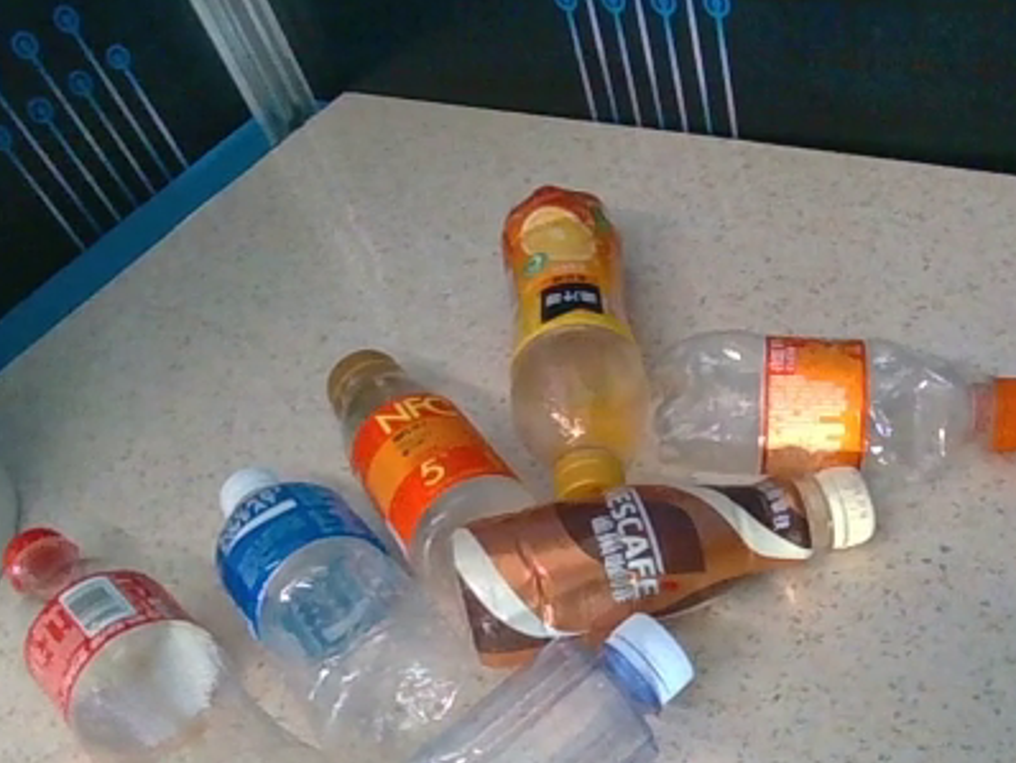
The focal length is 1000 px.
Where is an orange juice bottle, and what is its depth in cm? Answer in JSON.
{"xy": [578, 368], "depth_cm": 43.8}
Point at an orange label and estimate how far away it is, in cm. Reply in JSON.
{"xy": [810, 373], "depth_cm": 40.3}
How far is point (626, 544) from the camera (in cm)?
36.7
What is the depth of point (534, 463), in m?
0.48
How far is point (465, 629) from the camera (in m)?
0.37
